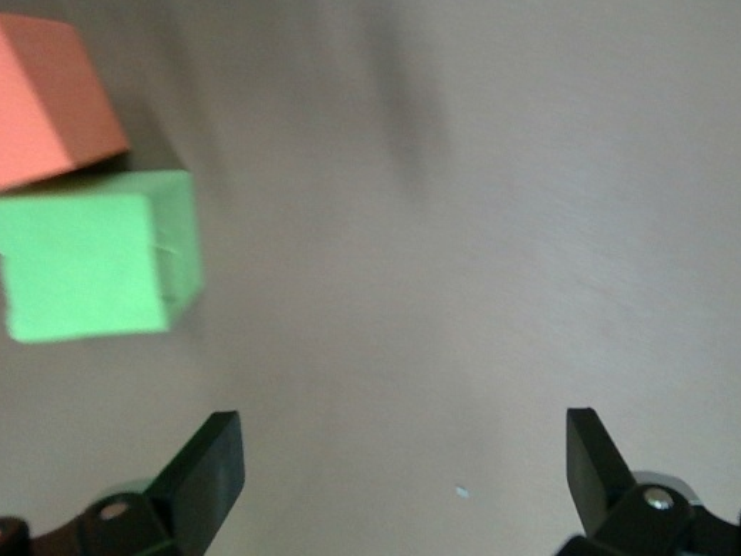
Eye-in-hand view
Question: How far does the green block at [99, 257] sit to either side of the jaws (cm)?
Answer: 12.3cm left.

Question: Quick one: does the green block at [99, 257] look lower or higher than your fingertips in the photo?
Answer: Higher.

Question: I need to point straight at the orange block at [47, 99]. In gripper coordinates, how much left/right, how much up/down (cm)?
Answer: 13.7cm left, then 9.8cm up.

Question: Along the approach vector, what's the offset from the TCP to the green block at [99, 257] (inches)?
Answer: Roughly 2.2in.

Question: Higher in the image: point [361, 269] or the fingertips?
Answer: Point [361, 269].

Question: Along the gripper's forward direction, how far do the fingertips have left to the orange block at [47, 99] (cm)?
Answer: Roughly 5.4cm.

